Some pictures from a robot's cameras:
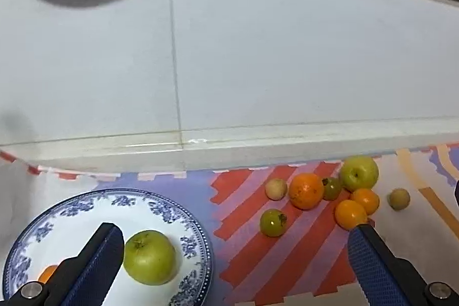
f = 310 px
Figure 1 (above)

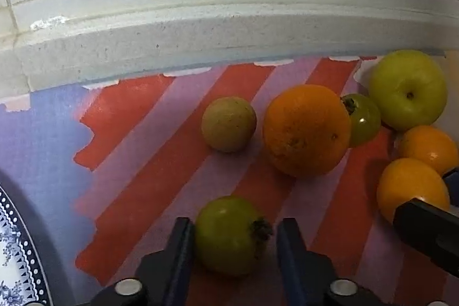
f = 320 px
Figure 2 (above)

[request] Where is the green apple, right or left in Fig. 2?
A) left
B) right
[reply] B) right
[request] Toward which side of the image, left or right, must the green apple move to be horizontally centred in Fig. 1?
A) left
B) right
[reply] B) right
